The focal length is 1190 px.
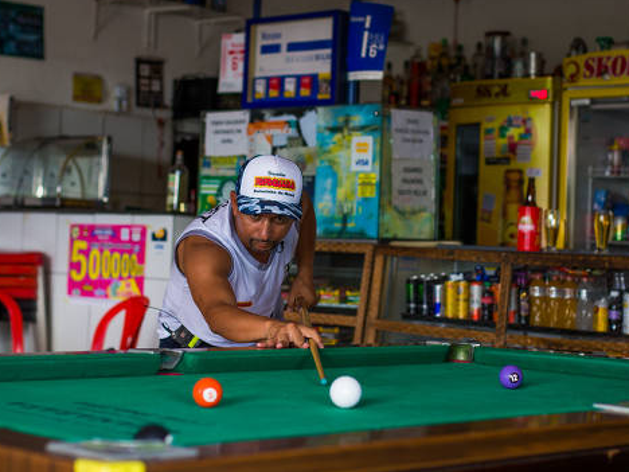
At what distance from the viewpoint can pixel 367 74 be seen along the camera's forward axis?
6.12 metres

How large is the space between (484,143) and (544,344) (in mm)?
2919

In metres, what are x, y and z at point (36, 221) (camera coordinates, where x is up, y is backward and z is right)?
(0.09, -6.99, -1.62)

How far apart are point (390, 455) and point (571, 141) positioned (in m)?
5.84

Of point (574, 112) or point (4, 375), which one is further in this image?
point (574, 112)

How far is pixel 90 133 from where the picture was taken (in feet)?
26.8

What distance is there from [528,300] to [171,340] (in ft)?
6.98

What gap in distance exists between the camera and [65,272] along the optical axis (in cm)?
678

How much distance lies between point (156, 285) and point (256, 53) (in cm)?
142

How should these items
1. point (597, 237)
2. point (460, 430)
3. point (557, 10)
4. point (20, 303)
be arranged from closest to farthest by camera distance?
point (460, 430) → point (597, 237) → point (20, 303) → point (557, 10)

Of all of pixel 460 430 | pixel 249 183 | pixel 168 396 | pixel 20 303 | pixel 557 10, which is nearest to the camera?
pixel 460 430

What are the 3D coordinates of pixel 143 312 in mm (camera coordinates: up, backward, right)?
(-371, -5815, -831)

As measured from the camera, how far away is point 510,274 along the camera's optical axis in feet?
18.1

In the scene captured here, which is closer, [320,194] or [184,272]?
[184,272]

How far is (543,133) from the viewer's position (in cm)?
763

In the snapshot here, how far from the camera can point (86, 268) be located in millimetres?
6617

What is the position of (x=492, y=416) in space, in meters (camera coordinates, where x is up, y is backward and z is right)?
(-0.34, -2.28, 0.34)

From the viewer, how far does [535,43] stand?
347 inches

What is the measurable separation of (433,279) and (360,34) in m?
1.32

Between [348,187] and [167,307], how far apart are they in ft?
7.09

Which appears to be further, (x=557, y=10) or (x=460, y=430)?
(x=557, y=10)

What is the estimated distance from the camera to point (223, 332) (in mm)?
3426

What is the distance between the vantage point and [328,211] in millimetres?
6112
